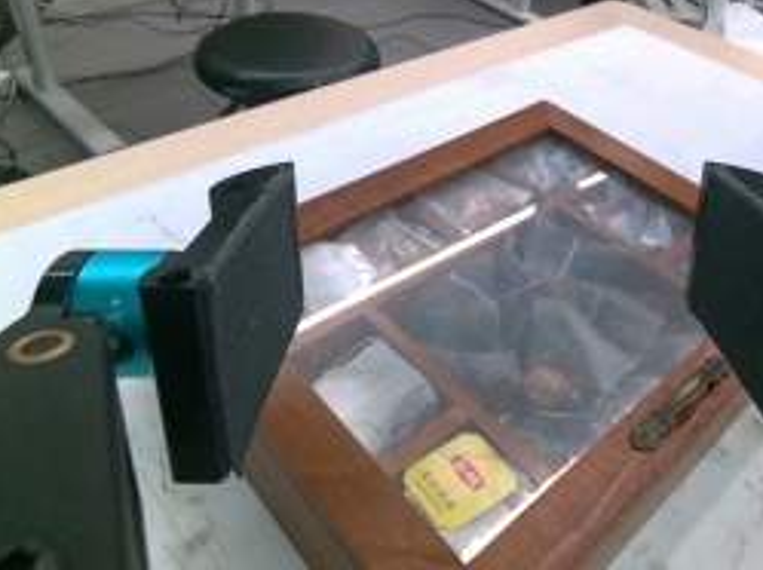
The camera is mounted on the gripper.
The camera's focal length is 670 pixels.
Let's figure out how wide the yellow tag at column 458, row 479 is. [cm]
3.2 centimetres
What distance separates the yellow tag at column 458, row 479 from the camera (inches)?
8.8 inches from the camera.
